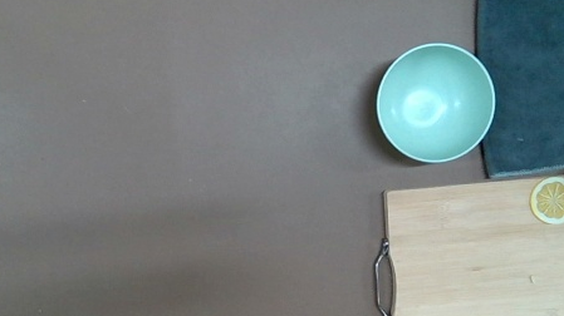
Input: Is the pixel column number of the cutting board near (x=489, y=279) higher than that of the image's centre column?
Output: Yes.
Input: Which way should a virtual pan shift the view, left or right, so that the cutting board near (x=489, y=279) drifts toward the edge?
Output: Left.
